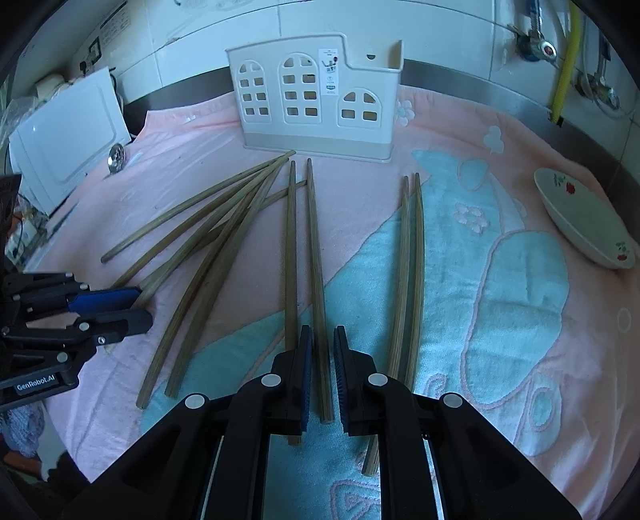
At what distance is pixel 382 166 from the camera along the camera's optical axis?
0.238m

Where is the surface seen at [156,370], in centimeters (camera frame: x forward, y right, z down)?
(11.6, -9.8, 5.9)

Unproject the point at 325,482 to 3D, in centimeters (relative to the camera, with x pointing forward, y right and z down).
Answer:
(8.3, 0.3, 9.6)

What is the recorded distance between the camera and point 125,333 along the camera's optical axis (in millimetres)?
112

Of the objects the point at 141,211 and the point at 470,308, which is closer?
the point at 470,308

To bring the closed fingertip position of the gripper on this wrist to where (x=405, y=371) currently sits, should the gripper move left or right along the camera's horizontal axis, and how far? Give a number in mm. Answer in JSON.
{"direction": "right", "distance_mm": 42}

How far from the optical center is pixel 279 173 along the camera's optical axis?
9.32 inches

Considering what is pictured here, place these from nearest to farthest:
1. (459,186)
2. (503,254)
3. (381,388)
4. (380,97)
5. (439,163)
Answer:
(381,388) → (503,254) → (380,97) → (459,186) → (439,163)

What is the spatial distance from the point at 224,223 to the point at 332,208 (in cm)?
9.1

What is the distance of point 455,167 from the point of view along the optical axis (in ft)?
0.801

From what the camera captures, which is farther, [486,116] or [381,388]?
[486,116]

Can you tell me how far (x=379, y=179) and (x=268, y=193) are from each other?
107 millimetres

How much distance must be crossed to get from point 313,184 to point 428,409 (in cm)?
20.0

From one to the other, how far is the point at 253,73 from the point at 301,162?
12.2cm

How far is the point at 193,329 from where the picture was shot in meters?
0.133

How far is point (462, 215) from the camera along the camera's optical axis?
0.188 meters

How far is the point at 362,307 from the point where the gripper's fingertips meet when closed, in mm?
30

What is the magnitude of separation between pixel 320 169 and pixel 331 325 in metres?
0.169

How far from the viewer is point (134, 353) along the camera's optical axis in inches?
4.81

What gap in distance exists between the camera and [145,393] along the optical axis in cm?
10.6

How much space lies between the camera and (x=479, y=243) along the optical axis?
0.166 m

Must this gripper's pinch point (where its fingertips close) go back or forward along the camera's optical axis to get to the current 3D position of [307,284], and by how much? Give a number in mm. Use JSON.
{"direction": "forward", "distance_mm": 21}

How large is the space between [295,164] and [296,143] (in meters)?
0.034

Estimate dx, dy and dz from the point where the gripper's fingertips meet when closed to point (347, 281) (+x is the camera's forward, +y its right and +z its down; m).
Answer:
(0.022, 0.016, -0.031)

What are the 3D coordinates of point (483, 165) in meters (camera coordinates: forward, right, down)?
(0.253, 0.219, -0.143)

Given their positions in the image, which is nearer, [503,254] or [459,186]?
[503,254]

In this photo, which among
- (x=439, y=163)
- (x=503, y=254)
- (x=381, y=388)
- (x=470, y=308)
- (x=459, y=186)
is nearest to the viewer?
(x=381, y=388)
